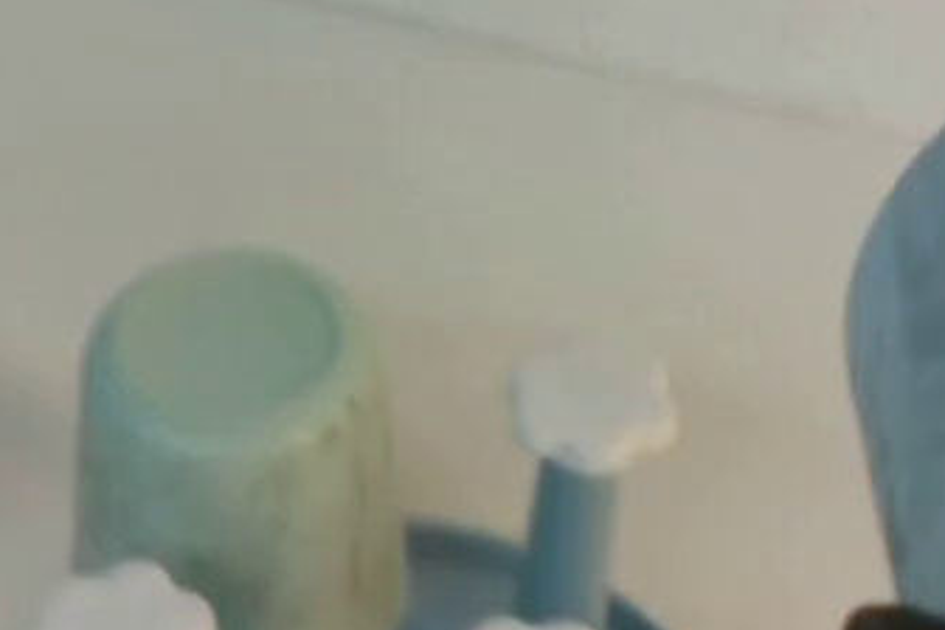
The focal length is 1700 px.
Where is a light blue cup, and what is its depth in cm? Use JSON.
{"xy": [237, 420], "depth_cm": 31.2}
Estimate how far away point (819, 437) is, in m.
0.494
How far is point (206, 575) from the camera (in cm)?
32.8
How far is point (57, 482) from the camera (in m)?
0.489
